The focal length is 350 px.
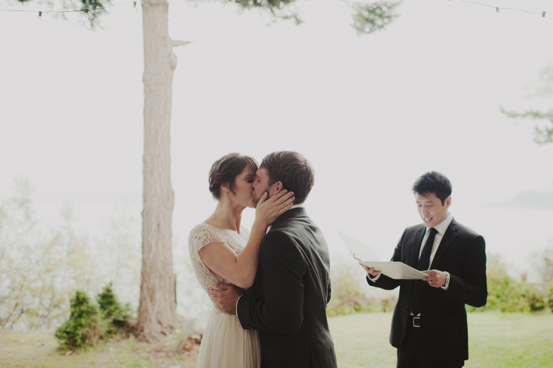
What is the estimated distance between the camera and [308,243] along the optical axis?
1.47 metres

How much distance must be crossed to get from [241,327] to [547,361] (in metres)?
3.63

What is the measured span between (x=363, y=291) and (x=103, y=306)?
3336 millimetres

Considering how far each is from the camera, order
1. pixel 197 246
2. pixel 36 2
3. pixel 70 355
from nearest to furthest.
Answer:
pixel 197 246 < pixel 70 355 < pixel 36 2

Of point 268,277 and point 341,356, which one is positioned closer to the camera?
point 268,277

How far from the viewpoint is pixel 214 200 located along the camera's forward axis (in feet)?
6.34

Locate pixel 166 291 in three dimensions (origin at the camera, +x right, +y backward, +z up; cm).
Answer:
(-131, -420, -128)

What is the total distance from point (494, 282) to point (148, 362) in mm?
4402

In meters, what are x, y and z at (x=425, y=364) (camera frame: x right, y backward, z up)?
(0.82, -1.94, -0.99)

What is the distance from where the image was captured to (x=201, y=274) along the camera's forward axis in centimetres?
170

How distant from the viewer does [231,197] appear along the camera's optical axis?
1.85 meters

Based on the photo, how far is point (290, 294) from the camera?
1323mm

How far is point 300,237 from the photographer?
56.3 inches

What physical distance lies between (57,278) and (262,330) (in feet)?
12.5

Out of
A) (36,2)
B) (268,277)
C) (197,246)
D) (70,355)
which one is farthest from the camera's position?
(36,2)

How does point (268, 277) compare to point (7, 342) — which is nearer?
point (268, 277)

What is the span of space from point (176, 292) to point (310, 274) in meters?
3.44

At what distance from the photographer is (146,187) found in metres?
4.14

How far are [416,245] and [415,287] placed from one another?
0.85 feet

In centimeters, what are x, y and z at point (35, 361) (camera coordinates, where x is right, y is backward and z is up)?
(-251, -367, -185)

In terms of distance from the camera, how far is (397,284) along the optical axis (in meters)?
2.19

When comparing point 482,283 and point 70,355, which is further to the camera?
point 70,355

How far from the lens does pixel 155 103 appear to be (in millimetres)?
4160
